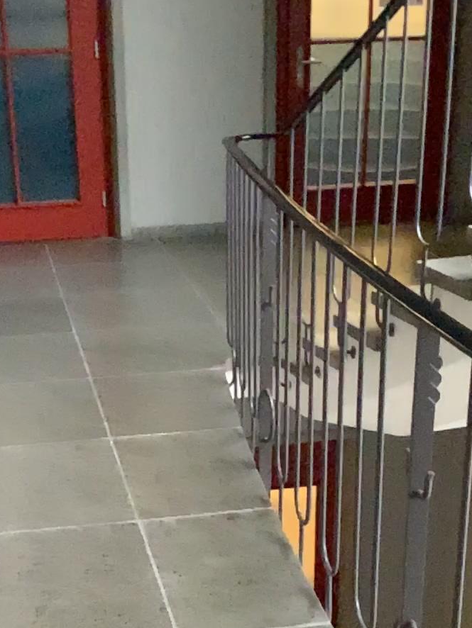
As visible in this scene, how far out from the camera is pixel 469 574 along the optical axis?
1868 mm

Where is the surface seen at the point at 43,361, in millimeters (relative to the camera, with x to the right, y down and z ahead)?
(-799, 198, 4677)

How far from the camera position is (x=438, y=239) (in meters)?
3.42

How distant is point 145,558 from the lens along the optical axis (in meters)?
3.02

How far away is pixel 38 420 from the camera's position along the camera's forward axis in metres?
4.02

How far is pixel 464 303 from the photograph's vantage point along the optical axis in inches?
134

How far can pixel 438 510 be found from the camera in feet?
6.72

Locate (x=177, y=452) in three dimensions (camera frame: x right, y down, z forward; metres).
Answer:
(-0.20, 0.46, 3.75)

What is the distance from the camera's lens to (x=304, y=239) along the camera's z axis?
10.7 ft

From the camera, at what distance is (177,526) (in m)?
3.21

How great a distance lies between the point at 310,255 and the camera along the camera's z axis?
329cm
